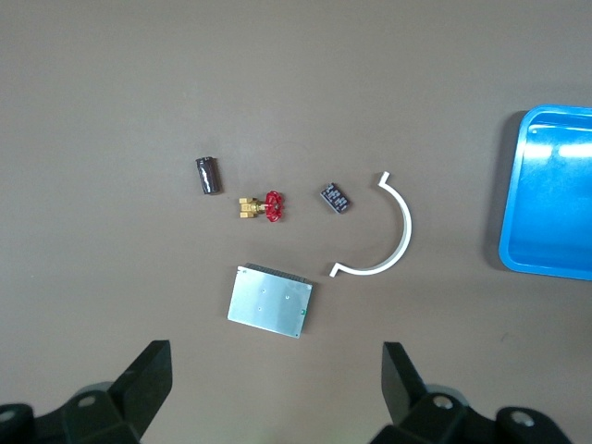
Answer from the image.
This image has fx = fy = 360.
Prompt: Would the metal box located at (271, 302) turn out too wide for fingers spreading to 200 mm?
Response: no

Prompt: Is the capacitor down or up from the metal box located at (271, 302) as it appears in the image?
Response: up

